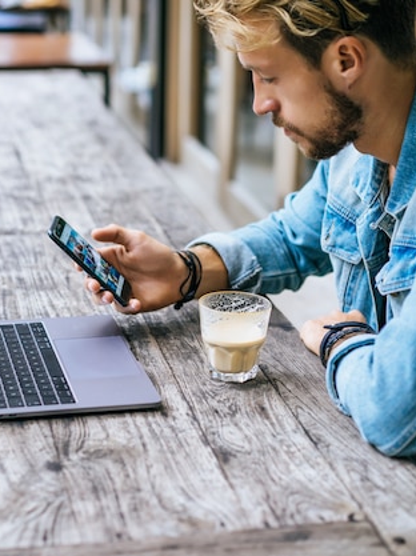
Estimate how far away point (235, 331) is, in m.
1.383
